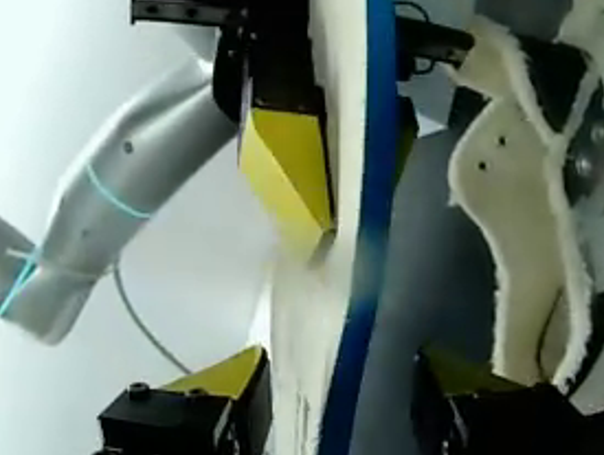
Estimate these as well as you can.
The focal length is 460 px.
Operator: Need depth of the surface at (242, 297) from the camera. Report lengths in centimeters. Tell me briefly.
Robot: The surface at (242, 297) has a depth from the camera of 165.7 cm.
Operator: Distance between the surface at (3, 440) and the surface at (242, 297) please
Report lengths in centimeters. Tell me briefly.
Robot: The distance separating the surface at (3, 440) and the surface at (242, 297) is roughly 115.3 cm.
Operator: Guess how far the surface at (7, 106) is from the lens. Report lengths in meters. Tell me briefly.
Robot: Looking through the camera, the surface at (7, 106) is about 1.419 m away.
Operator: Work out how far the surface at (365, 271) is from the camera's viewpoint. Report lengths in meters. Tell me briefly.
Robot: From the viewpoint of this photo, the surface at (365, 271) is 0.087 m away.
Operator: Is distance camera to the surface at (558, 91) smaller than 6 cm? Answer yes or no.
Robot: No
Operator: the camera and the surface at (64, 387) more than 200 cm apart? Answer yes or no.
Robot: No
